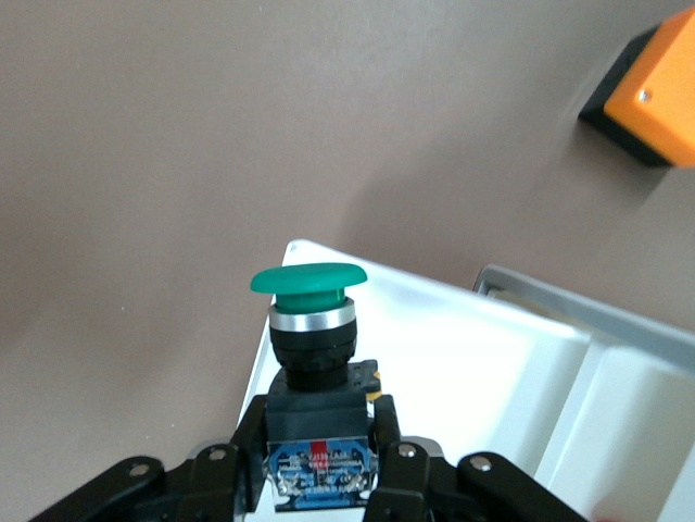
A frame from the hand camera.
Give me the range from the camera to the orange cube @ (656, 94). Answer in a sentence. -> The z-distance from the camera to the orange cube @ (656, 94) is 27 centimeters.
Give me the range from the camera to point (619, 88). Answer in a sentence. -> The z-distance from the camera to point (619, 88) is 29 centimeters.
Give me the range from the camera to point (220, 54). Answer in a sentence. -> The z-distance from the camera to point (220, 54) is 31 centimeters.
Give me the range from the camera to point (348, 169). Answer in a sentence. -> The z-distance from the camera to point (348, 169) is 33 centimeters.
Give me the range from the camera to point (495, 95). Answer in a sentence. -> The z-distance from the camera to point (495, 95) is 32 centimeters.
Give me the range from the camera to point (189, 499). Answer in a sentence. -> The z-distance from the camera to point (189, 499) is 9 centimeters.
